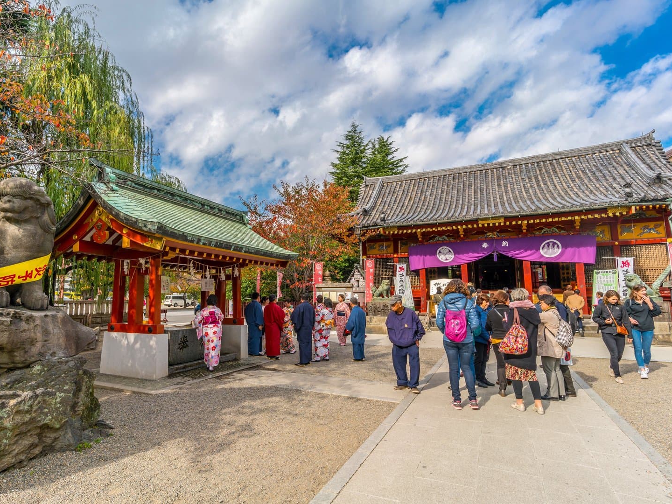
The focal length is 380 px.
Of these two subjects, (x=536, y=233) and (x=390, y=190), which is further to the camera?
(x=390, y=190)

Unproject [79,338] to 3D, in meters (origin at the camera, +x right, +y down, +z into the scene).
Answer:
(-2.96, 1.00, 4.05)

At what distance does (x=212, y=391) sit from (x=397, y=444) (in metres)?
3.38

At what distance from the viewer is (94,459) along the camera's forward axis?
3.43 meters

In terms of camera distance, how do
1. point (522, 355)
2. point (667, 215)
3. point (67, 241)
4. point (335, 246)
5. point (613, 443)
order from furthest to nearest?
point (335, 246) > point (667, 215) > point (67, 241) > point (522, 355) > point (613, 443)

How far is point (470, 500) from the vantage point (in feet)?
9.94

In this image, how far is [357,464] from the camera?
3528mm

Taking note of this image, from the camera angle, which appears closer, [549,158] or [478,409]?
[478,409]

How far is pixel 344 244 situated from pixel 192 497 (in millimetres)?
17859

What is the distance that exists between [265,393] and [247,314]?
3606mm

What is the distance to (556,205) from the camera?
1492 cm

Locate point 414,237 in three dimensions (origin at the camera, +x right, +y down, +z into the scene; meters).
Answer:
(3.30, -0.64, 17.01)

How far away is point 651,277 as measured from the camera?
561 inches

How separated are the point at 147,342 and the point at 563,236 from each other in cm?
1442

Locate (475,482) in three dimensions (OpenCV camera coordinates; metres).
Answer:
(1.13, 1.91, 3.31)

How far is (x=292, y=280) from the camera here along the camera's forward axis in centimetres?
1903

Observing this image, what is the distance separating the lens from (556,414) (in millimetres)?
5335

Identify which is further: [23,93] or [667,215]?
[667,215]

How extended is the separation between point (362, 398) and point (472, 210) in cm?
1206

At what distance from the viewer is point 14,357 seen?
335cm

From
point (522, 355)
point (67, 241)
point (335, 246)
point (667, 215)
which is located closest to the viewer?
point (522, 355)

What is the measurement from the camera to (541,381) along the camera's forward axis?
7.19m

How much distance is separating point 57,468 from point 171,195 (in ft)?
20.7
